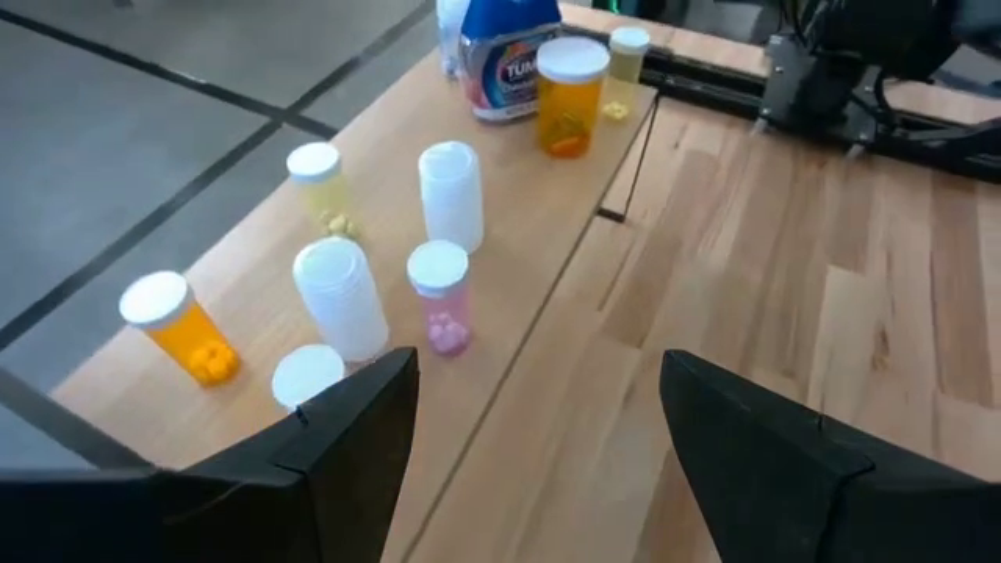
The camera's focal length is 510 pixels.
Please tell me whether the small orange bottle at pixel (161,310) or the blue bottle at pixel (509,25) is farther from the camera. It's the blue bottle.
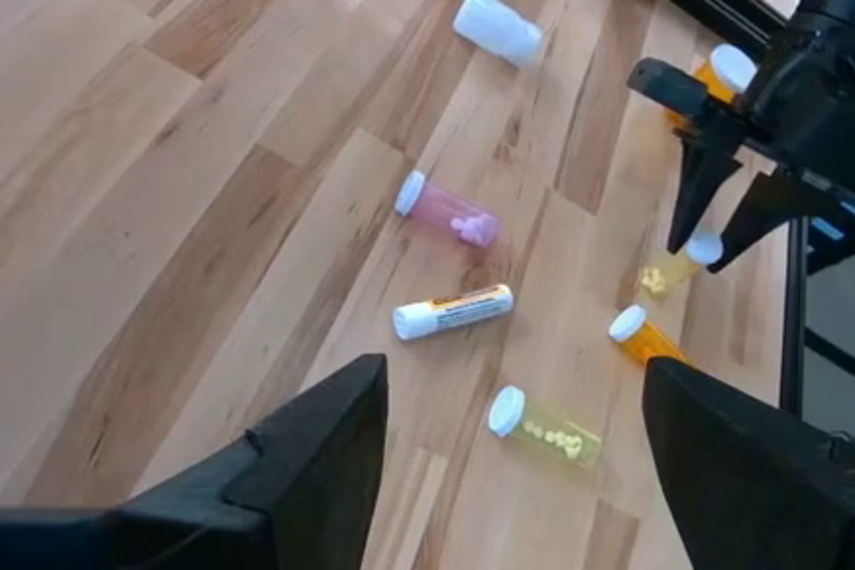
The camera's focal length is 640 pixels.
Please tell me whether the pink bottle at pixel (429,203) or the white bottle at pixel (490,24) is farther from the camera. It's the white bottle.
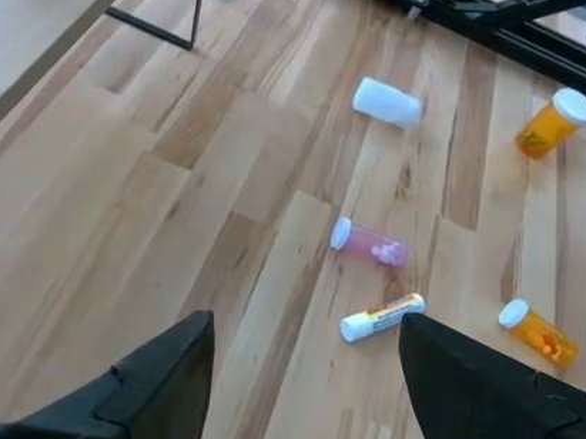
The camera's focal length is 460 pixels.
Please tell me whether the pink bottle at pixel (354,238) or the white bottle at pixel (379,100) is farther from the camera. It's the white bottle.
